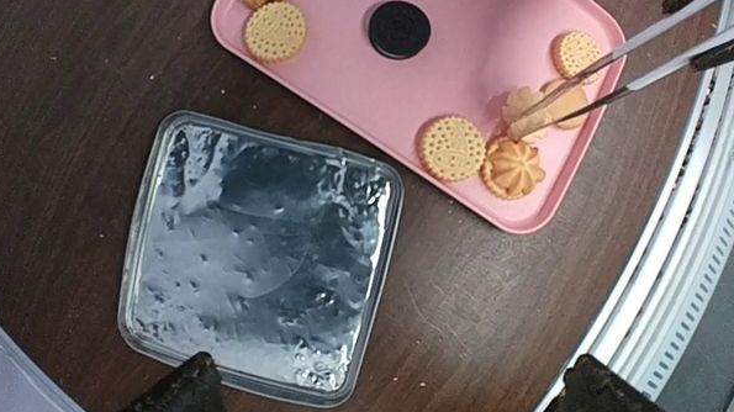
Which half of the picture (left or right) would you mask so that the part of the pink tray @ 495,5 stays visible?
A: left
B: right
A

To push the pink tray @ 495,5 off the nearer of the photo's left and right edges, which side of it do I poke, right or left?
A: right
B: left
B

